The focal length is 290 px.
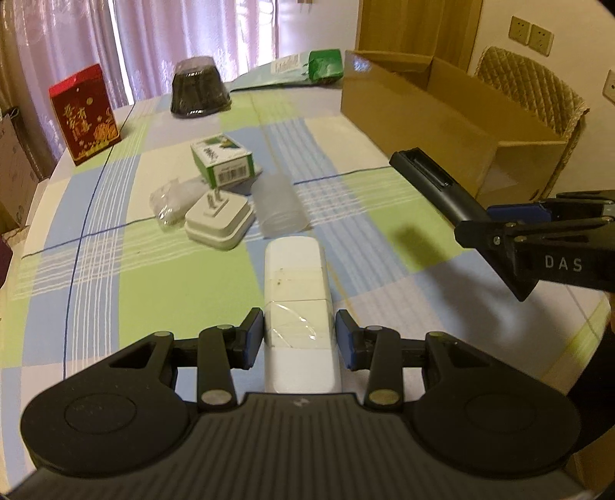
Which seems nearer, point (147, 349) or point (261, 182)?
point (147, 349)

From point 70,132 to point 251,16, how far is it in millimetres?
1191

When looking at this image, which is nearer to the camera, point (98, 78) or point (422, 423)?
point (422, 423)

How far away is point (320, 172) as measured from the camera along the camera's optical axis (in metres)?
0.377

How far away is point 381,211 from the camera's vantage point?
13.07 inches

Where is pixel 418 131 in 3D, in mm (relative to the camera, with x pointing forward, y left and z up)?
(319, -146, 143)

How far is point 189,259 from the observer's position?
0.281 m

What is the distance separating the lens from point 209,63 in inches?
18.58

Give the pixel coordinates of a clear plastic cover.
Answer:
(281, 204)

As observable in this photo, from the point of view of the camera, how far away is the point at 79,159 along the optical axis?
390 millimetres

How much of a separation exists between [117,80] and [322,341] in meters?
1.564

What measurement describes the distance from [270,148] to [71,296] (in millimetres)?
338

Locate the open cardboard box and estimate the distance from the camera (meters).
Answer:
(454, 115), 0.252 meters

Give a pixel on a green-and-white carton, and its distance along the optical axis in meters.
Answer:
[223,162], 0.302 meters

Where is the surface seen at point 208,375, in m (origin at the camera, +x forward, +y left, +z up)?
(0.069, 0.025, -0.035)

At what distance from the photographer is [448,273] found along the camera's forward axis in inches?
10.79

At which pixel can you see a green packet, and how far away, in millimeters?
(300,69), 561 millimeters

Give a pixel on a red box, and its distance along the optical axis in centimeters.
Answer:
(85, 112), 34.8 centimeters

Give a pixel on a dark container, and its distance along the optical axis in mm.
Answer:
(198, 89), 460 mm

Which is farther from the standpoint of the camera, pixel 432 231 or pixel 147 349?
pixel 432 231

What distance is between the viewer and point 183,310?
24.2cm

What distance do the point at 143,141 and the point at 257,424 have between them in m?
0.523

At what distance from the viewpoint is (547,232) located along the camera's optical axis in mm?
102
